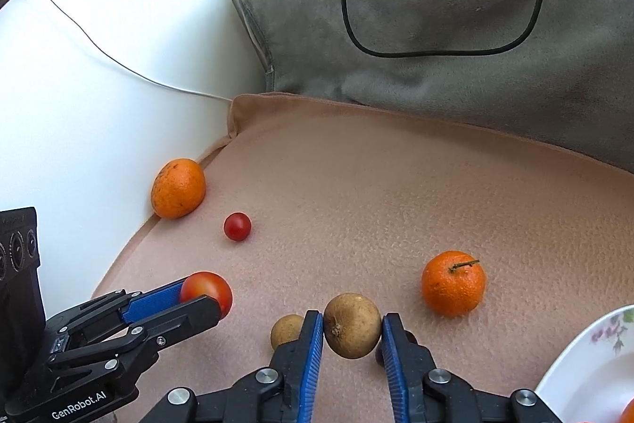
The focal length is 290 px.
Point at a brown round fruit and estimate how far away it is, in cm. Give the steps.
Position in the image: (351, 325)
Edges: (351, 293), (354, 359)
Span in pixels = sqrt((354 - 351)^2 + (359 - 293)^2) = 66 px
True span ≈ 2.8 cm
Distance from the camera = focal length * true span / span in pixels = 290 * 2.8 / 66 = 12.3 cm
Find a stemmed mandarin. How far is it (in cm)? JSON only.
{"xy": [454, 283], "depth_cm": 14.4}
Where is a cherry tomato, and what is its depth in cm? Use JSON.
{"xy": [237, 226], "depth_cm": 23.6}
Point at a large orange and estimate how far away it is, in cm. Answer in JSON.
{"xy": [178, 187], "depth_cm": 26.9}
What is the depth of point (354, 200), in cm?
23.3
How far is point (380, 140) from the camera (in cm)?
26.5
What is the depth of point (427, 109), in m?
0.238
